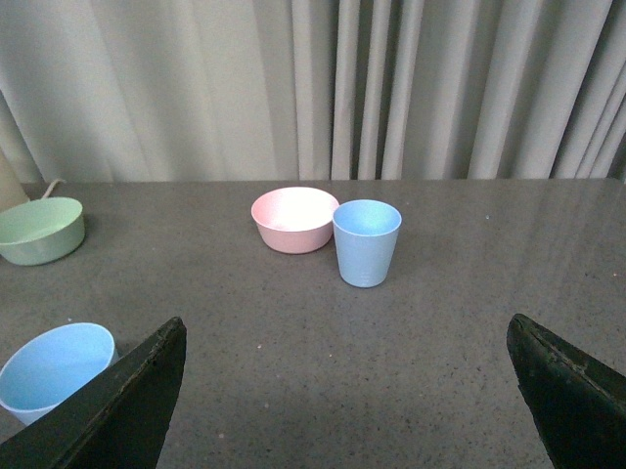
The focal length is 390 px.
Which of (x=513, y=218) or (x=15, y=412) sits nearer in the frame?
(x=15, y=412)

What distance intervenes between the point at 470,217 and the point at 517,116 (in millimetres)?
205

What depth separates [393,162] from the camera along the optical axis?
687mm

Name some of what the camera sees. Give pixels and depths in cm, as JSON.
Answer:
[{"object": "blue cup", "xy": [54, 369], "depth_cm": 31.7}]

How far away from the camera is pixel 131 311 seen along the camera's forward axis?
17.16 inches

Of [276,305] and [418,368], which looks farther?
[276,305]

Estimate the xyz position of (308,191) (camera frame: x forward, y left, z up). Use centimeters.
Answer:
(58.5, 0.7, 7.2)

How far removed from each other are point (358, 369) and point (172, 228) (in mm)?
363

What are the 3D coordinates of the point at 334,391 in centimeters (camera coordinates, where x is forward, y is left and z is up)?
(34.6, -1.8, -13.6)

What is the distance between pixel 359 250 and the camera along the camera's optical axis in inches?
16.69

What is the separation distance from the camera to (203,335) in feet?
1.32

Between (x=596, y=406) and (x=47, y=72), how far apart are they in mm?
801

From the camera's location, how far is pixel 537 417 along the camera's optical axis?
0.289 ft

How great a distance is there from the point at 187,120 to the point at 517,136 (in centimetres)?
57.7

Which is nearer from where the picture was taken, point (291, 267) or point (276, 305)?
point (276, 305)

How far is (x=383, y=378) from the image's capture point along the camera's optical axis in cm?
35.6

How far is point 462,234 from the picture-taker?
55.8 cm

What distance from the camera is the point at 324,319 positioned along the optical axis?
1.378ft
